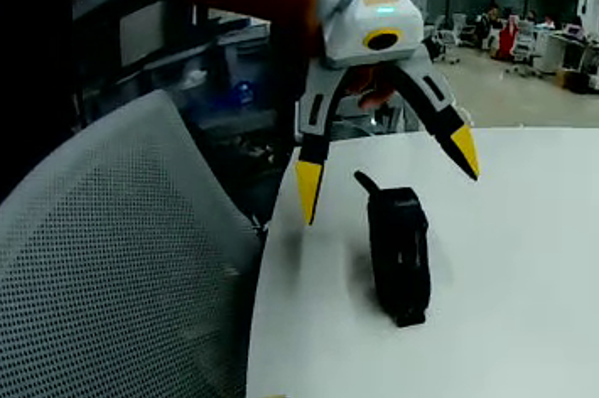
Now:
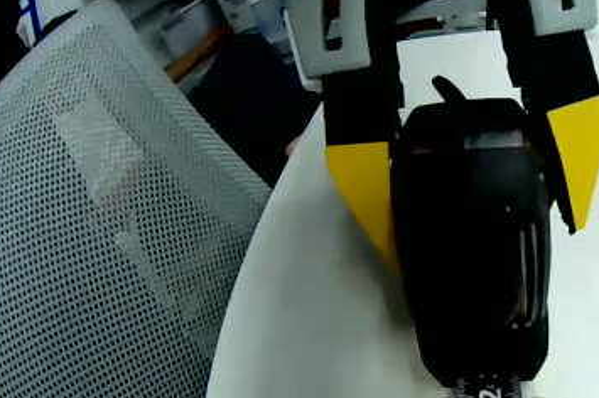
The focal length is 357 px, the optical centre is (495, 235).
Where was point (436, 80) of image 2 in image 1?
[356, 174]
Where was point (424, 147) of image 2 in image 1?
[380, 206]
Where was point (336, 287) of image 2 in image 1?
[323, 286]
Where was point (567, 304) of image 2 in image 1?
[444, 282]
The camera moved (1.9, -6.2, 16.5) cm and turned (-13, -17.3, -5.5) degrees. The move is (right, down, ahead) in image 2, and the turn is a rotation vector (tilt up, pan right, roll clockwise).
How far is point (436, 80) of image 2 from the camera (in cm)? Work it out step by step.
In image 1: (356, 174)
Lens distortion: too large to triangulate
Estimated depth ≈ 29.8 cm
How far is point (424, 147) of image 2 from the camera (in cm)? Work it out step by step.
In image 1: (380, 206)
Lens distortion: small
Without the rotation = (380, 206) rotated by (13, 17.3, 5.5) degrees = (496, 119)
Parallax in x = 496 − 424 = 72 px
Pixels from centre = 496 − 495 = 1 px
Depth = (focal length × move right − pixels from centre × move ahead) / parallax = (357 × 1.9 − 1 × 16.5) / 72 = (678.3 − 16.5) / 72 = 661.8 / 72 = 9.2 cm
